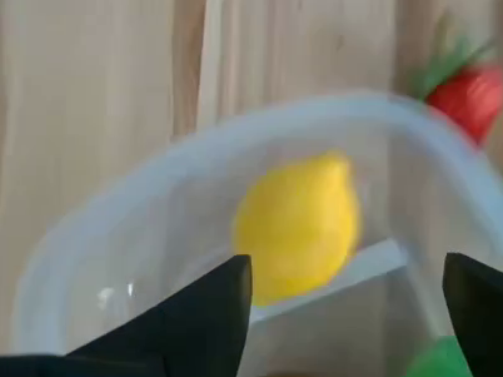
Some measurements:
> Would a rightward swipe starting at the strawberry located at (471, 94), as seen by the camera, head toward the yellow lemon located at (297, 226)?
no
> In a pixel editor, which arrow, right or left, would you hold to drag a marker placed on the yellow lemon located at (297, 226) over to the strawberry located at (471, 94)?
right
